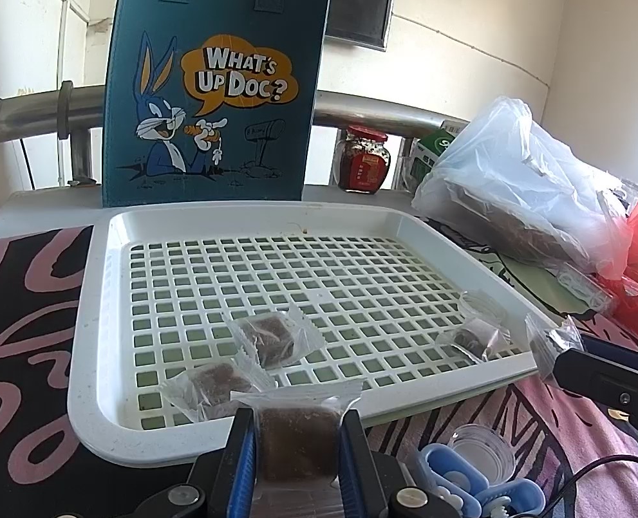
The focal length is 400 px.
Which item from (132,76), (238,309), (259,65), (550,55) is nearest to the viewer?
(238,309)

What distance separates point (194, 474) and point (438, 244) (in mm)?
338

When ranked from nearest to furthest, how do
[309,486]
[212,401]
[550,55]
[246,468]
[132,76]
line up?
1. [246,468]
2. [309,486]
3. [212,401]
4. [132,76]
5. [550,55]

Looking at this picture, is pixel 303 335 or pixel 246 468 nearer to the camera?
pixel 246 468

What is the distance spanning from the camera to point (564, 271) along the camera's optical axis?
1.391ft

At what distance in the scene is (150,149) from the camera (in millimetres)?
420

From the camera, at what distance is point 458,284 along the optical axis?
34.3 cm

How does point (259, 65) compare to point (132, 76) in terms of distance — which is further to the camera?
point (259, 65)

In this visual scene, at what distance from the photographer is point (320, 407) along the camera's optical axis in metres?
0.110

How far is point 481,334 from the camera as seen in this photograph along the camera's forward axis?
240 millimetres

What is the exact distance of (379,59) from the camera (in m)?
1.675

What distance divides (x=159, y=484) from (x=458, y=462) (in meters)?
0.136

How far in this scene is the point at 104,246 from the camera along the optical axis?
0.807 ft

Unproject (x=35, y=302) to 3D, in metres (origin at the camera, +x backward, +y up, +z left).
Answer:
(-0.229, -0.024, 0.201)

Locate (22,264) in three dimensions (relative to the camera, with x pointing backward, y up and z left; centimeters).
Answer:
(-26.5, 0.5, 24.7)

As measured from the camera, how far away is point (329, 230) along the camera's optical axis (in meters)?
0.392

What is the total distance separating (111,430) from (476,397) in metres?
0.209

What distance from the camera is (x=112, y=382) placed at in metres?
0.164

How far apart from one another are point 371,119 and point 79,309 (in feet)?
1.811

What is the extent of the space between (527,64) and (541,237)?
2.182m

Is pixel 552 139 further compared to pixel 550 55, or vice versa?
pixel 550 55

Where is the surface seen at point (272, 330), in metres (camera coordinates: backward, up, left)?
(-0.205, -0.038, 0.024)

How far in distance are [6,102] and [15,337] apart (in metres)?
0.384
